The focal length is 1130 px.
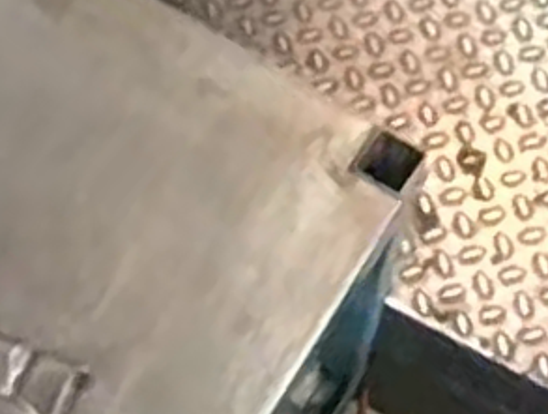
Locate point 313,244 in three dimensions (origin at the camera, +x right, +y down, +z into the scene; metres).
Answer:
(0.026, 0.025, 0.740)

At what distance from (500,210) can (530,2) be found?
264 millimetres

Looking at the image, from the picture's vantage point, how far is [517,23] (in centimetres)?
130.5

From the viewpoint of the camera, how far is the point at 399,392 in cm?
152.3

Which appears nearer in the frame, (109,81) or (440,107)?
(109,81)

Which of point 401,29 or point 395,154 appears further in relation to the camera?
point 401,29

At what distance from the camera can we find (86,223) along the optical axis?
74.0 centimetres

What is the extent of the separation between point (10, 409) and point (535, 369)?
0.640 metres

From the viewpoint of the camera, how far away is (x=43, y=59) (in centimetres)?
78.1

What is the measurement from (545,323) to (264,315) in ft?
1.799

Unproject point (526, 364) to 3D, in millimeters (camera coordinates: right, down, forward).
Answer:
(260, 162, 1165)

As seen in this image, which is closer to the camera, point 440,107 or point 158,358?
point 158,358

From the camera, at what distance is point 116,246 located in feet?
2.403

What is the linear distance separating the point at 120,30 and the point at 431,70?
0.570m

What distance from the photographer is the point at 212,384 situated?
27.71 inches

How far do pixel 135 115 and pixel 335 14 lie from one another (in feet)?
1.944

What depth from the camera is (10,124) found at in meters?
0.765

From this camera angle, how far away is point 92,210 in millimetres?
742

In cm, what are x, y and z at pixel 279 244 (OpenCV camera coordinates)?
(0.4, 2.5, 73.8)

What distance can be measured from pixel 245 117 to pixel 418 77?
0.550m

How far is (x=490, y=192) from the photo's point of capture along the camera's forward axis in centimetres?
122.5
